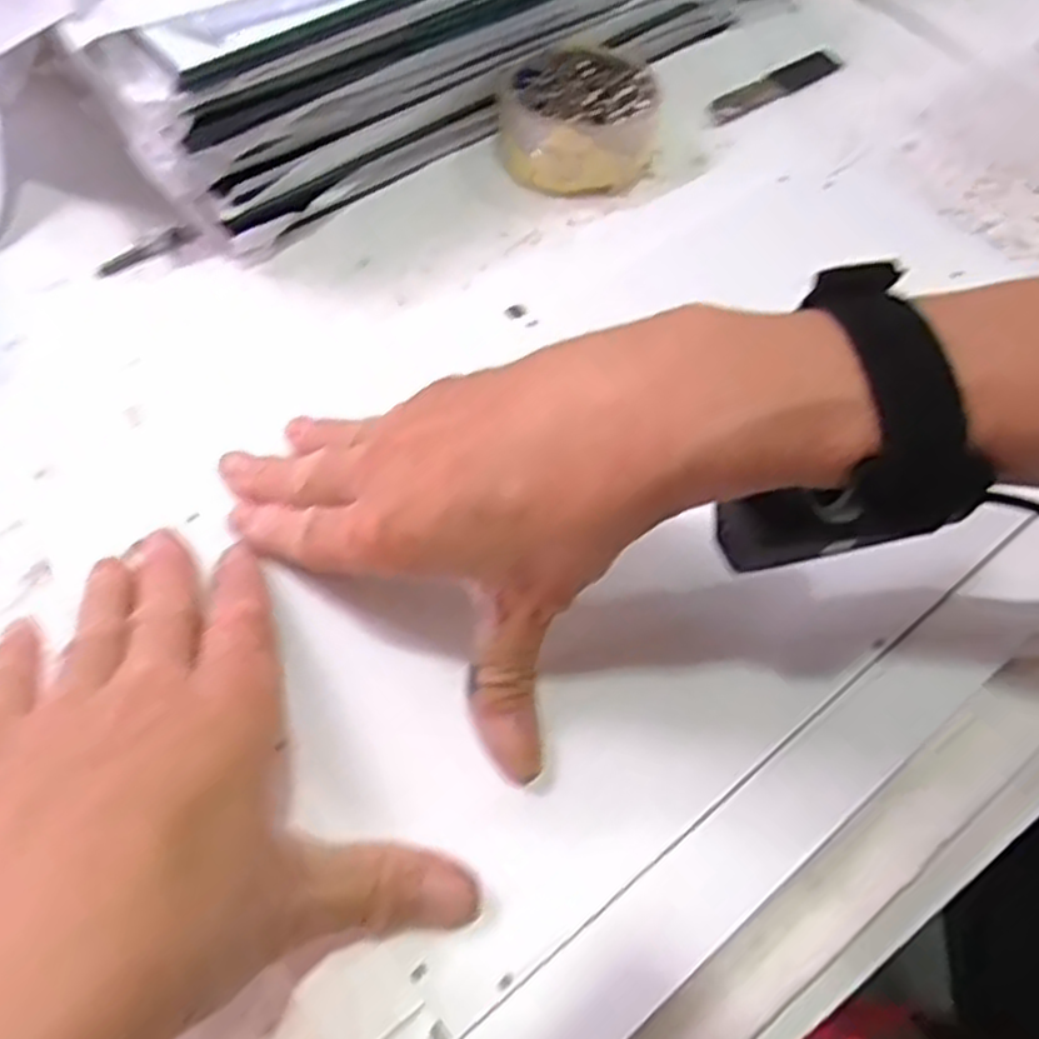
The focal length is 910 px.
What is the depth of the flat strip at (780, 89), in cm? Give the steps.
Endpoints: (709, 116), (838, 58)
Actual span ≈ 8.3 cm
Span in the image = √((838 - 709)² + (116 - 58)²) = 141 px
Distance from the camera = focal length · actual span / span in the image = 910 · 8.3 / 141 = 53.6 cm
